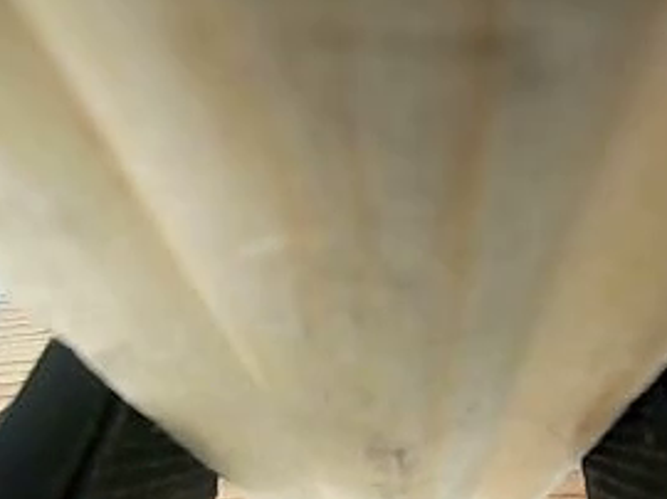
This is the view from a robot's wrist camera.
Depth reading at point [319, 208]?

About 56 mm.

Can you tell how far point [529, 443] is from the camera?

About 72 mm from the camera.

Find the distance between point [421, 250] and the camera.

Roughly 58 mm from the viewpoint.

